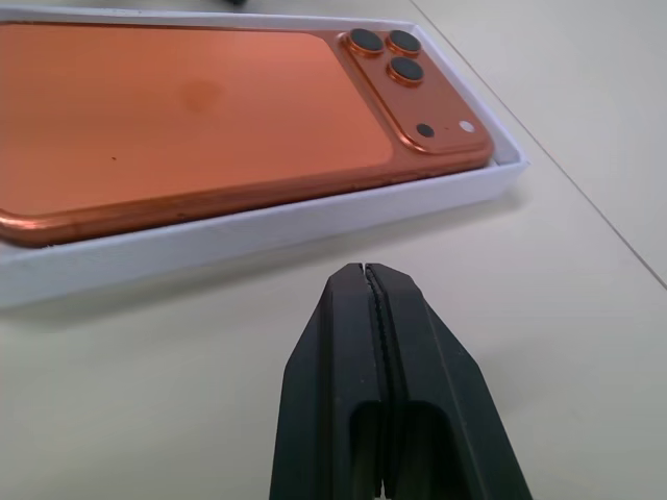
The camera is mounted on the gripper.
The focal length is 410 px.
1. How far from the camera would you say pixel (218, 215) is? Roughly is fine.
119 mm.
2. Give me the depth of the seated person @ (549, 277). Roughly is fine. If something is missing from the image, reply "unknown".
unknown
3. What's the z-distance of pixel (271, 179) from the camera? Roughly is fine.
It's roughly 124 mm from the lens.
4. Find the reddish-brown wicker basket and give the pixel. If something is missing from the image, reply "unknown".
unknown
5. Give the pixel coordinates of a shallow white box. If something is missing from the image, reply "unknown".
(260, 224)
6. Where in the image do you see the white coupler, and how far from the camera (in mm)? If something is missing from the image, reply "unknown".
unknown
